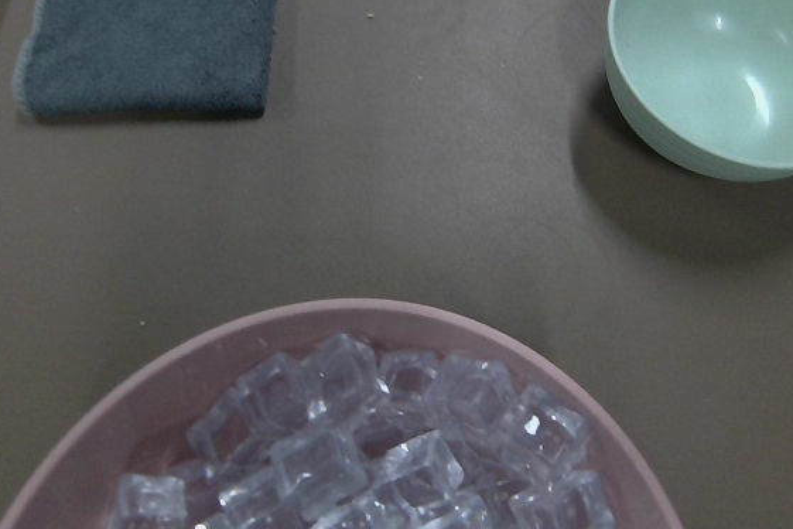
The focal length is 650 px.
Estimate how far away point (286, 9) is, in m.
0.37
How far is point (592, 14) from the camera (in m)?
0.38
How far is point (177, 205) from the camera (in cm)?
31.8
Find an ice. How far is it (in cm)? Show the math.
Position in the image: (149, 501)
Endpoints: (116, 501), (184, 501)
Apparent size = 184 - 116 = 68 px
Physical size ≈ 2.0 cm
Distance from the camera = focal length · physical size / apparent size = 650 · 2.0 / 68 = 19.1 cm
